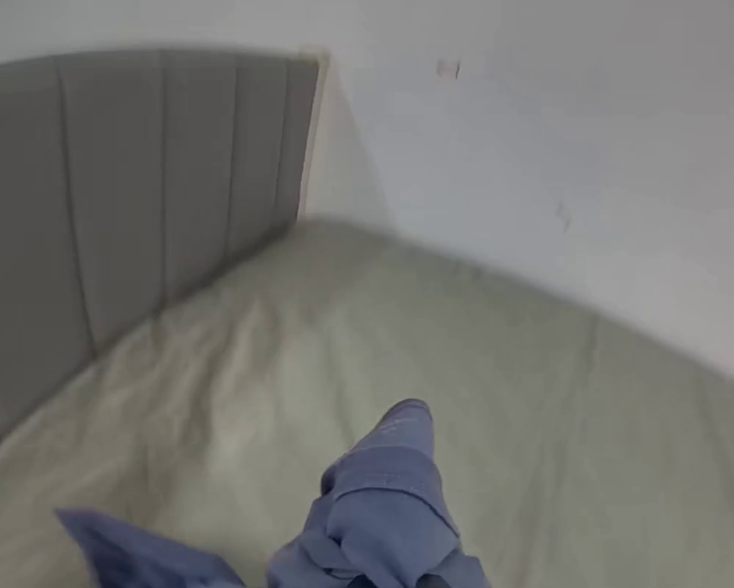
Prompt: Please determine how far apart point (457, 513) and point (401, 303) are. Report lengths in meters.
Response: About 0.401 m.

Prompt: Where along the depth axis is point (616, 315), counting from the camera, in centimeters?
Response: About 90.6 cm from the camera.

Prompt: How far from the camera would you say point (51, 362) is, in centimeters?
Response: 38.9 cm, roughly.

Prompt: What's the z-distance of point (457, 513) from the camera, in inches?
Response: Its depth is about 13.9 in.

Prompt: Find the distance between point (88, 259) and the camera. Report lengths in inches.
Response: Looks like 16.6 in.

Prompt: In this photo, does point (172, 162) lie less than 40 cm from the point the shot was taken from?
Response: no

